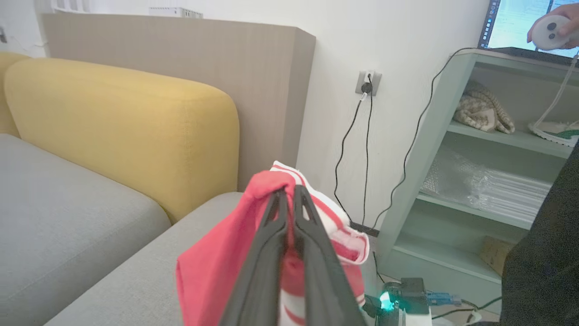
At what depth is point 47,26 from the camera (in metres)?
1.16

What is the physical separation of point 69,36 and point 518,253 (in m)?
2.06

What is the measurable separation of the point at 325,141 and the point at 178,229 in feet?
2.46

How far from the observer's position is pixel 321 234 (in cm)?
7.6

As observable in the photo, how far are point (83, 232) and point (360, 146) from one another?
3.355 ft

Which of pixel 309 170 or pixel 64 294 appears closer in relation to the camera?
pixel 64 294

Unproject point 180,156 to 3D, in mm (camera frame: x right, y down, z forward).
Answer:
(-335, -46, 685)

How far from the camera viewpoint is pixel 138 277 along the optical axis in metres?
0.42

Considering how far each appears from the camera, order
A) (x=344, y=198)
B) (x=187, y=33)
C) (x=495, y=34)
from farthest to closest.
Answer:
(x=344, y=198)
(x=187, y=33)
(x=495, y=34)

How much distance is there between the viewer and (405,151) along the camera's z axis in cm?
96.8

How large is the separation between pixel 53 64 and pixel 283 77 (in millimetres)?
1006

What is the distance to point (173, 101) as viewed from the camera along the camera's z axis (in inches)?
25.74

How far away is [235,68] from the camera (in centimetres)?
85.2

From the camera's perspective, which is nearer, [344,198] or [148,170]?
[148,170]

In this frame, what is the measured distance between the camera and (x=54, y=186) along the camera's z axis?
2.137 ft

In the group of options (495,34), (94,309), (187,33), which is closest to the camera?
(94,309)

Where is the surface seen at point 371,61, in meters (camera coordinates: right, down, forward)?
(0.337, -0.449, 0.892)

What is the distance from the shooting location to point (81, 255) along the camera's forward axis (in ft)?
1.65

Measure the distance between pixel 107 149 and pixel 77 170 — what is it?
12.3 centimetres

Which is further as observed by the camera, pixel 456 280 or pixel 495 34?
pixel 456 280

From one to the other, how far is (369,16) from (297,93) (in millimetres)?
399

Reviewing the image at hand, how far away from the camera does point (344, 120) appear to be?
1012mm

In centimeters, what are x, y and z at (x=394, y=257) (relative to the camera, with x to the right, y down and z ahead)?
(45.2, 36.8, 93.2)
